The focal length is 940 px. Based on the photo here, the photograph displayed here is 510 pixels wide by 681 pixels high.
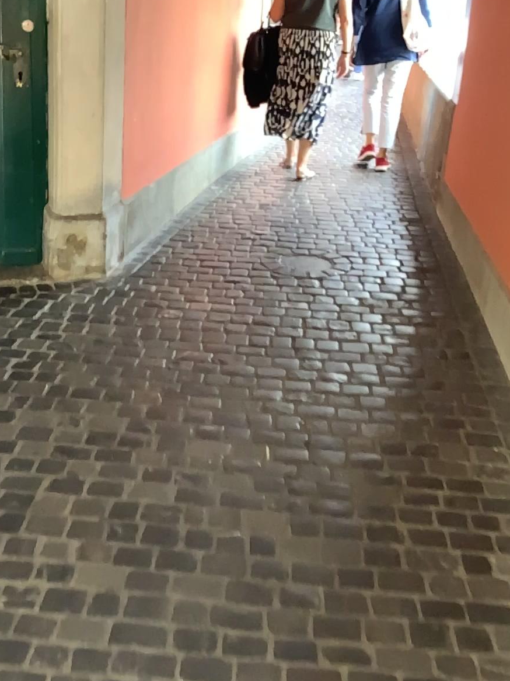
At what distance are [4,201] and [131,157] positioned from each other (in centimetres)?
62

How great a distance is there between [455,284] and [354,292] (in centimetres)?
52

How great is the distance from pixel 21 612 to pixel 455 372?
1.89 meters

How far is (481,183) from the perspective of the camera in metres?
4.16

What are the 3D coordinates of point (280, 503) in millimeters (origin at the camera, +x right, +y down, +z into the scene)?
(70, 449, 2656)

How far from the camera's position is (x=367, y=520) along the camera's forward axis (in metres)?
2.60

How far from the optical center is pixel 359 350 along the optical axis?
3.64 meters

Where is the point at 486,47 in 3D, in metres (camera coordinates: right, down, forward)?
(1.05, -1.32, 4.16)

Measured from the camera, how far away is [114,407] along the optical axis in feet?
10.3

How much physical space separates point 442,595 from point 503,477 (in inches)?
24.3

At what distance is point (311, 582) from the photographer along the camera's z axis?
235cm

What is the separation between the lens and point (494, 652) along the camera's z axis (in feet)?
7.13

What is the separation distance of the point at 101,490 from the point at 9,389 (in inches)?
27.9

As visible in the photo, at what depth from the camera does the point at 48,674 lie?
2.03 meters

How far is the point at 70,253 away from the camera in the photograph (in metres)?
4.11

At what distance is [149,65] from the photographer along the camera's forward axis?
170 inches

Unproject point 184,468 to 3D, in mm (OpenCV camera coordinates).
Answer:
(-209, 374, 2803)
